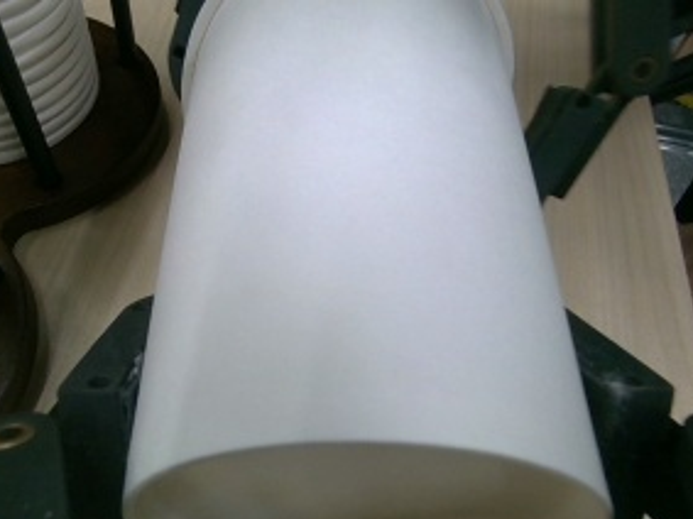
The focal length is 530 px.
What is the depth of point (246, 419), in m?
0.051
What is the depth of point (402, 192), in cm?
6.0
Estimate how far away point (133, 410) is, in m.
0.068
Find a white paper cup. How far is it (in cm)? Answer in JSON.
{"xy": [363, 446], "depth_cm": 4.9}
